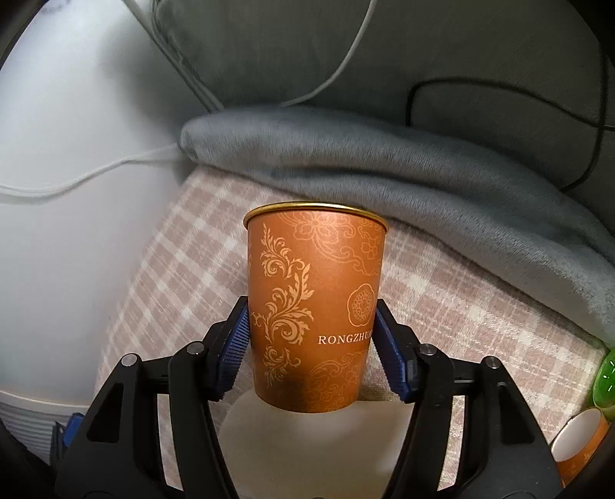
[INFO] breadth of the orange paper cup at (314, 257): 5 cm
